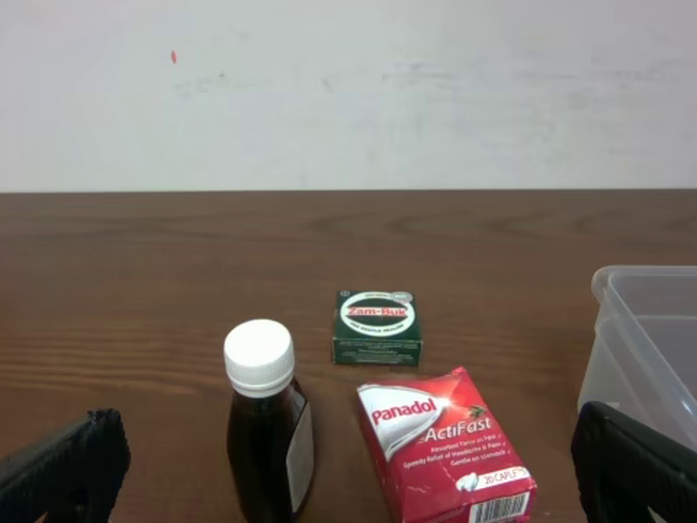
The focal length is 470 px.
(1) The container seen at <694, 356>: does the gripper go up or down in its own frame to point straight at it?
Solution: You'd move down.
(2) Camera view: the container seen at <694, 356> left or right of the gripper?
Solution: It's right for the container seen at <694, 356>.
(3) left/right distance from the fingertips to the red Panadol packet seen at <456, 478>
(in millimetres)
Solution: 58 mm to the right, approximately.
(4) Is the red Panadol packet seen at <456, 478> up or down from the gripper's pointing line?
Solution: Move the gripper down.
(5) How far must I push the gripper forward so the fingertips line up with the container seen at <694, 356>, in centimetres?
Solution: The container seen at <694, 356>: 15.5 cm.
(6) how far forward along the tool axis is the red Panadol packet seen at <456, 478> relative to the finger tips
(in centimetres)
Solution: About 8.8 cm, forward only.
